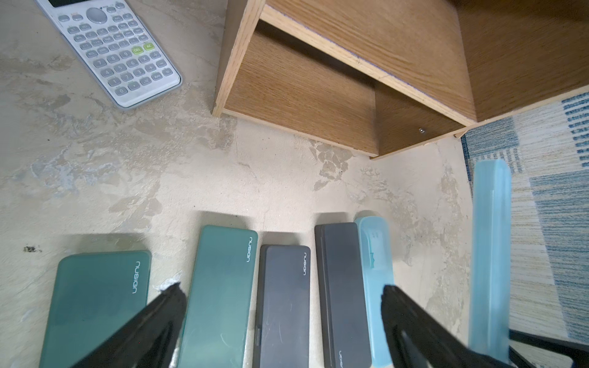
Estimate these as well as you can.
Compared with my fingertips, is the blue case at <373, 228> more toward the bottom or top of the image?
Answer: Top
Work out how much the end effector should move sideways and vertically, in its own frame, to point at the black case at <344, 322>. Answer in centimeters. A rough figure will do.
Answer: 8 centimeters to the right, 21 centimeters down
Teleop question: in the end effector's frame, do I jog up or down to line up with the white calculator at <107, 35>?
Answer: Up
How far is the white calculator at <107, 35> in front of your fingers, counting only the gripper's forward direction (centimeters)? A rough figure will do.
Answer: 21 centimeters
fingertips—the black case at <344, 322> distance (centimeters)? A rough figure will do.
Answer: 25 centimeters
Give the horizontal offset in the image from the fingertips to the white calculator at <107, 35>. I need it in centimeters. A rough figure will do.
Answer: 20 centimeters to the left
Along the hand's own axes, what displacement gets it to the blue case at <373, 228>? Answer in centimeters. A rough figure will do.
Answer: 15 centimeters to the right, 15 centimeters down, 22 centimeters forward
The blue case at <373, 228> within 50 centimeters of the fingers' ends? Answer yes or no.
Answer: Yes
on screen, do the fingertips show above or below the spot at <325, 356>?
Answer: Above
